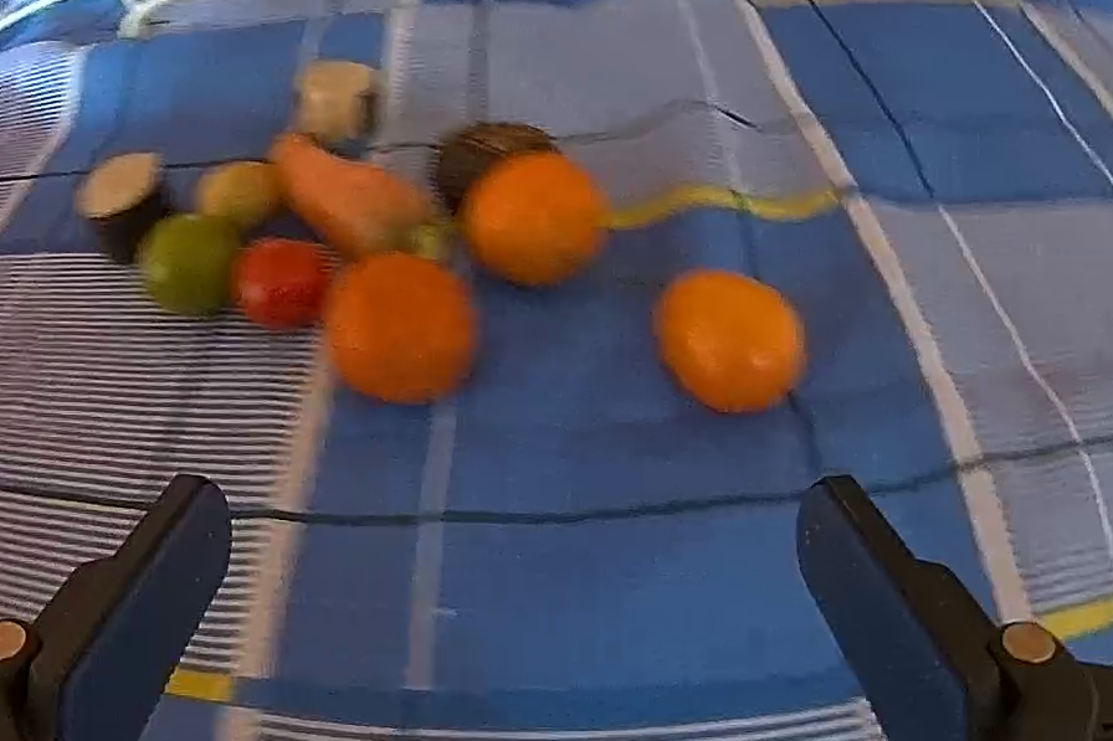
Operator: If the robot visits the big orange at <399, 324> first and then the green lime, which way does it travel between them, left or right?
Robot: Left
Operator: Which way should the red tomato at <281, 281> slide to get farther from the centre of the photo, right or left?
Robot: Left
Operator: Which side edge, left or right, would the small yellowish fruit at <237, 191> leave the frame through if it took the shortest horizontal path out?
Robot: Left
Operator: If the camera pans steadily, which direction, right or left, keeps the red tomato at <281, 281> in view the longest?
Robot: Left
